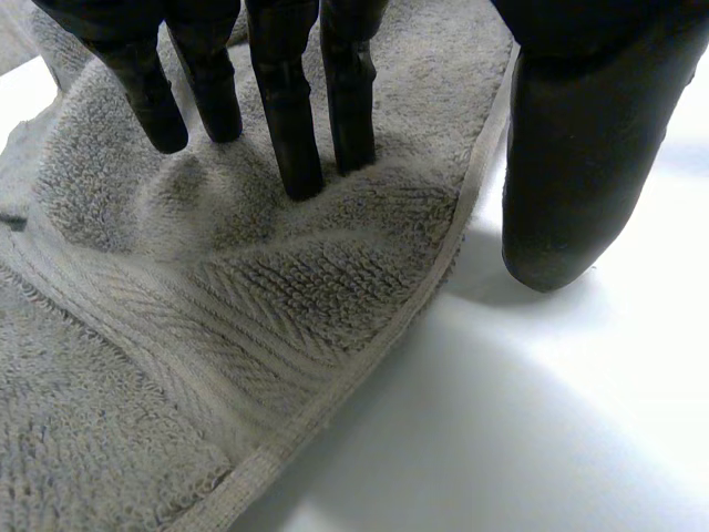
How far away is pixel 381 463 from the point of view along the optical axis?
14.6 cm

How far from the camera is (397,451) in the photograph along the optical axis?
14.7 cm
